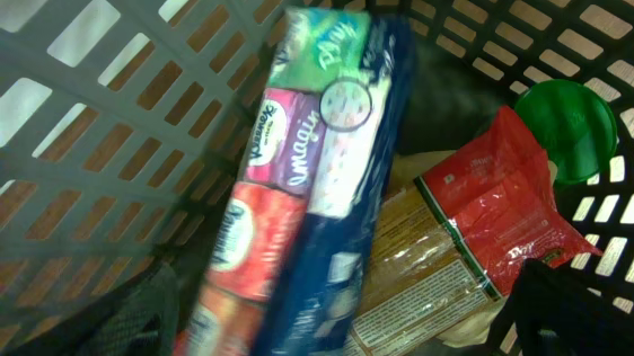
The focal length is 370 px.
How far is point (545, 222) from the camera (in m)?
0.197
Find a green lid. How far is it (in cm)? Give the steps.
Position in the image: (565, 114)
Edges: (545, 81), (599, 170)
Size in the image = sqrt((599 - 545)^2 + (170 - 81)^2) = 104 px
Real size: about 6.3 cm
Depth = focal length * real size / size in the image = 370 * 6.3 / 104 = 22.4 cm
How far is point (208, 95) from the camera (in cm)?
21.1
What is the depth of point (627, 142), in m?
0.230
